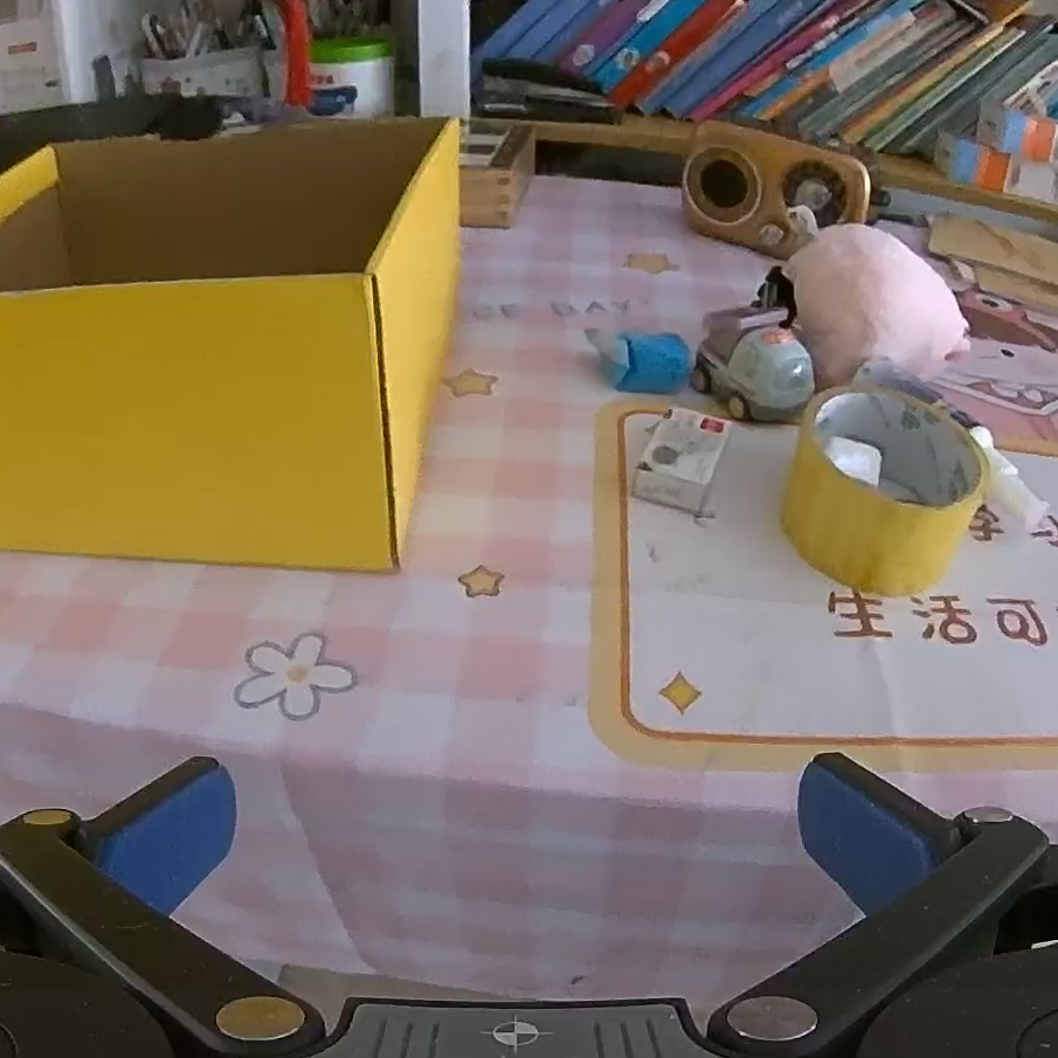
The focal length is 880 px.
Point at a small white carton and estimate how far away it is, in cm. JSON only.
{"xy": [682, 462], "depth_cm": 35.7}
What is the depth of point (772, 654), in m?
0.298
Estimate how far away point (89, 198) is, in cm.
42.6
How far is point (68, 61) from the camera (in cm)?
71.7
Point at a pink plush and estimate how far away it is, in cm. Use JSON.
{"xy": [875, 292], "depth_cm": 38.6}
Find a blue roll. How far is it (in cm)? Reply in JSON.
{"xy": [643, 357], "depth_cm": 41.5}
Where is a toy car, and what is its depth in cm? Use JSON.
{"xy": [754, 362], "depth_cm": 39.4}
